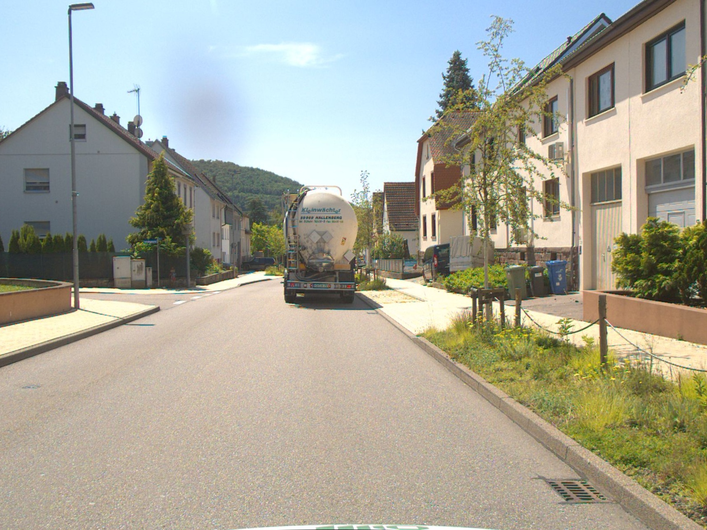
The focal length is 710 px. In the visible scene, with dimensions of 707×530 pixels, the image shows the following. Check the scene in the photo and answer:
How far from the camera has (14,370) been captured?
10083 millimetres

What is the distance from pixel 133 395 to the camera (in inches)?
323

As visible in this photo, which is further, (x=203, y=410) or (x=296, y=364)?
(x=296, y=364)

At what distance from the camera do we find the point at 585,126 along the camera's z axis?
2314cm

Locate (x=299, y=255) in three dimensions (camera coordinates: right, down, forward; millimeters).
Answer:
(-1784, -320, 23660)

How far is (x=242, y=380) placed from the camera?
9.26m

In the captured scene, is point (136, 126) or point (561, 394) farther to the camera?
point (136, 126)

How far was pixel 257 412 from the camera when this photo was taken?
7.43 metres

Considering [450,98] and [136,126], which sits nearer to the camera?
[450,98]

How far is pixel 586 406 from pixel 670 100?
13.7m

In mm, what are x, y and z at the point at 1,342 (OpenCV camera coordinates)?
(-6147, 1281, 12305)

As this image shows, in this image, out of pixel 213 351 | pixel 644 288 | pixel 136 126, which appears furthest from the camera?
pixel 136 126

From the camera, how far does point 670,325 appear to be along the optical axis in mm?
12239

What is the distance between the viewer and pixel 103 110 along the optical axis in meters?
49.0

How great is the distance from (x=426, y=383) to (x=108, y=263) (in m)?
28.4

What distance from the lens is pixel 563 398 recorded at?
6.94 meters

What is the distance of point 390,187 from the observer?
79.5 m

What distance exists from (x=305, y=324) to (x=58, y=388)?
9166 mm

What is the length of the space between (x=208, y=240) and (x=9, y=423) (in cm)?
6175

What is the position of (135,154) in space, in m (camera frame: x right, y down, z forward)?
(-12.84, -6.19, 41.65)

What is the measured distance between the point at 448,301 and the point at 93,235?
2561 centimetres

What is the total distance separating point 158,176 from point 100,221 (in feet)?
20.2

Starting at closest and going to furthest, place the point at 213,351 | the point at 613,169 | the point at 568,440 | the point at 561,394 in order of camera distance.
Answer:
1. the point at 568,440
2. the point at 561,394
3. the point at 213,351
4. the point at 613,169
